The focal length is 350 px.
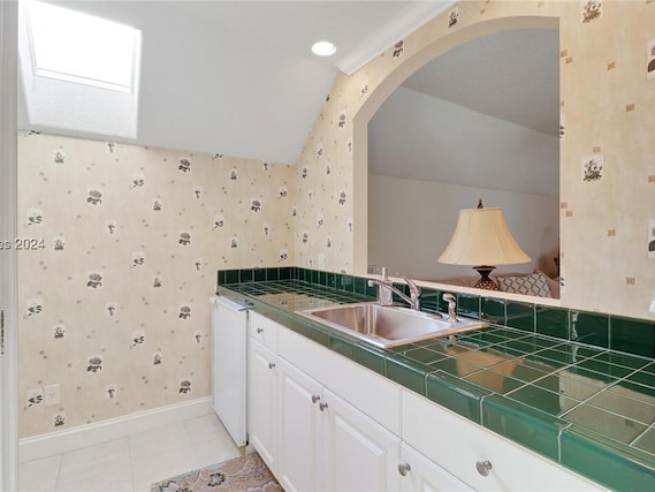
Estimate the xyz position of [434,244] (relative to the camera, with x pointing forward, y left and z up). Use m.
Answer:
(3.43, -1.04, 0.01)

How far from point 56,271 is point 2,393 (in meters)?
1.61

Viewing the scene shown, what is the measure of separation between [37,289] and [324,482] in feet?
6.19

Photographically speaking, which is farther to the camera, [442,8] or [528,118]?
[528,118]

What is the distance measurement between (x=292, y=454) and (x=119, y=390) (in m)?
1.37

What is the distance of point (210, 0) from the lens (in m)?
1.52

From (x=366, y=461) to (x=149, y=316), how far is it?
1784 mm

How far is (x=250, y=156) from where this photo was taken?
8.38 ft

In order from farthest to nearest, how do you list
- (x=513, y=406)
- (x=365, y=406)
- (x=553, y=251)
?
(x=553, y=251), (x=365, y=406), (x=513, y=406)

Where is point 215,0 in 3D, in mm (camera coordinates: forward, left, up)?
(1521, 487, 1068)

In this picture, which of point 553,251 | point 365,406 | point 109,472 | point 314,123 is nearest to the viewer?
point 365,406

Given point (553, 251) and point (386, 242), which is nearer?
point (386, 242)

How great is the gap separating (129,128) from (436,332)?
210 centimetres

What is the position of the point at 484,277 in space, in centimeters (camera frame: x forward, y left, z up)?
(208, -92, -18)

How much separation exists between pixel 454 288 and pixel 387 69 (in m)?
1.17

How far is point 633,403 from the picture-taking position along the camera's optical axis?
739 mm

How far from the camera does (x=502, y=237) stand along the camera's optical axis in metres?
1.74

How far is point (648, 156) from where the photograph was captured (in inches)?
39.0

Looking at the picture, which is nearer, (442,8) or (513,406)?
(513,406)

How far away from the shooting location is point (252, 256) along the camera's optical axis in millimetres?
2620

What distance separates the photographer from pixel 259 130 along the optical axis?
7.85 feet

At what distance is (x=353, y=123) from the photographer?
2072 mm

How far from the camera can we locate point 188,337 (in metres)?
2.42
